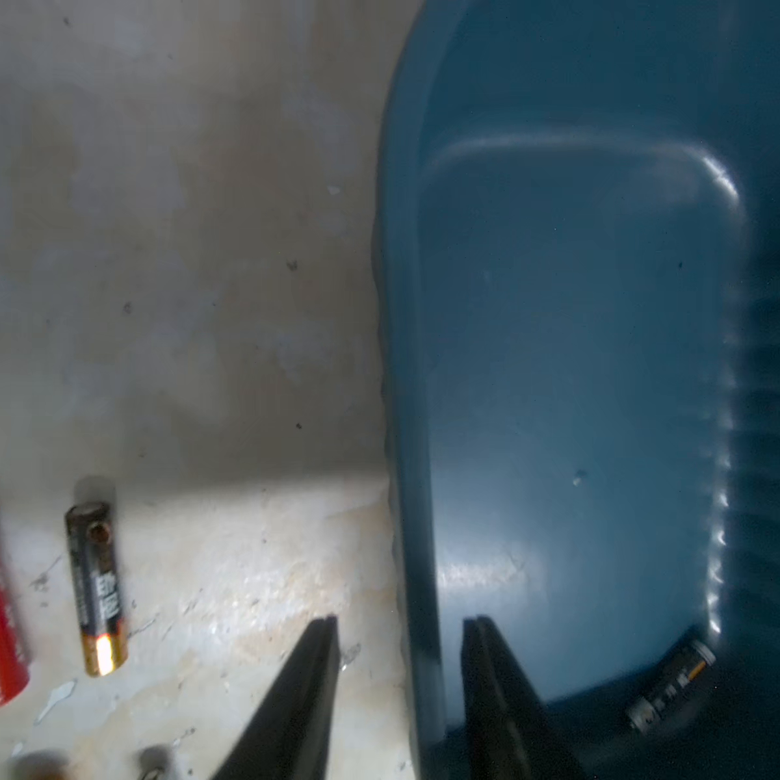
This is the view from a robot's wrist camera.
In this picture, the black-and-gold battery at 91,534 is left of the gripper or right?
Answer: Left
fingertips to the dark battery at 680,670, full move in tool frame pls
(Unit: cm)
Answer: Right 10.6 cm, down 8.1 cm and forward 4.4 cm
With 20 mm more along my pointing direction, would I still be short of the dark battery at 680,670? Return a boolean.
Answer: True
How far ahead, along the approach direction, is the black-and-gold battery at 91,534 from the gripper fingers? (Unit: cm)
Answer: 2.2 cm
